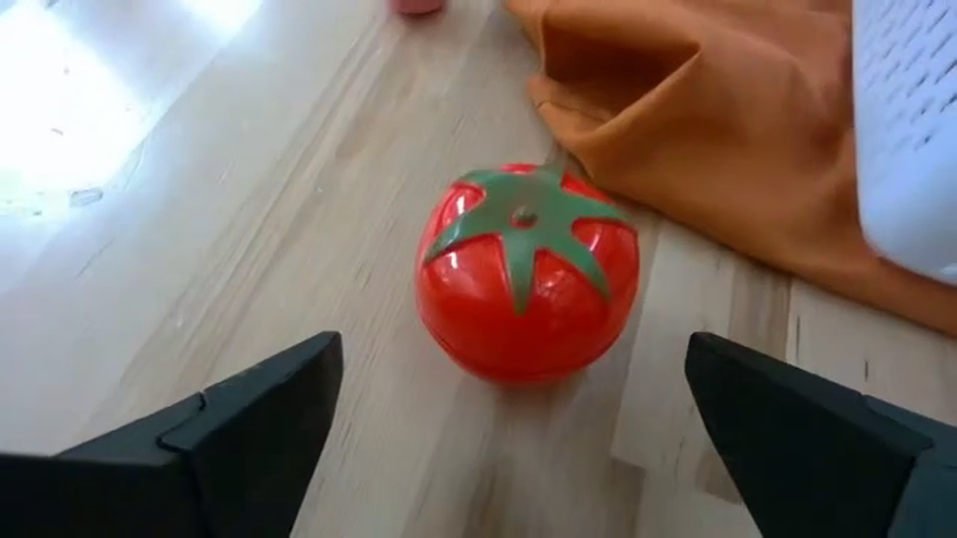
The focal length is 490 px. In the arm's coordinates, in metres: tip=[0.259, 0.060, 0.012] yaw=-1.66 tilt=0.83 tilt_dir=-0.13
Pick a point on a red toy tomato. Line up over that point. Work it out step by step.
Red toy tomato: pixel (527, 269)
Spot straight below the gripper: (526, 357)
Error right in the image ~ -0.002 m
Error up in the image ~ 0.013 m
Image right, in the arm's axes = (cos(yaw), sin(yaw)) = (cos(-1.66), sin(-1.66)) = (-0.089, -0.996)
Image up, in the arm's axes = (-sin(yaw), cos(yaw)) = (0.996, -0.089)
Move = error right * image right + error up * image up = -0.002 * (-0.089, -0.996) + 0.013 * (0.996, -0.089) = (0.013, 0.001) m
Target = tip + move = (0.259, 0.060) + (0.013, 0.001) = (0.272, 0.061) m
Length of the move = sqrt(0.013**2 + 0.001**2) = 0.013 m
Lined up to begin with (within 0.02 m)? 0.013 < 0.02, so yes
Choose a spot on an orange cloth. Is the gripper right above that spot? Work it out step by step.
Orange cloth: pixel (690, 90)
Spot straight below the gripper: (526, 357)
Error right in the image ~ 0.048 m
Error up in the image ~ 0.076 m
Image right, in the arm's axes = (cos(yaw), sin(yaw)) = (cos(-1.66), sin(-1.66)) = (-0.089, -0.996)
Image up, in the arm's axes = (-sin(yaw), cos(yaw)) = (0.996, -0.089)
Move = error right * image right + error up * image up = 0.048 * (-0.089, -0.996) + 0.076 * (0.996, -0.089) = (0.071, -0.055) m
Target = tip + move = (0.259, 0.060) + (0.071, -0.055) = (0.330, 0.005) m
Length of the move = sqrt(0.071**2 + (-0.055)**2) = 0.090 m
Lined up (within 0.02 m)? 0.090 >= 0.02, so no
